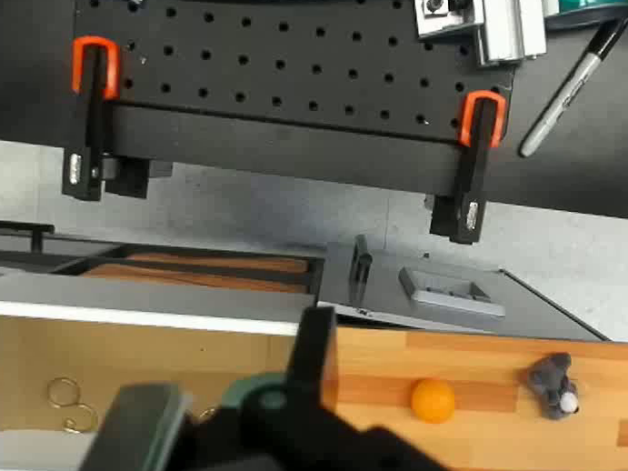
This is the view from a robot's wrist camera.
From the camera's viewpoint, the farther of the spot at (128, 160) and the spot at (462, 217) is the spot at (128, 160).
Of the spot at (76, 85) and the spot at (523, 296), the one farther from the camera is the spot at (523, 296).
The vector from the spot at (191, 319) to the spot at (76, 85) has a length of 263 mm.
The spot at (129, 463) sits 100 mm from the camera.
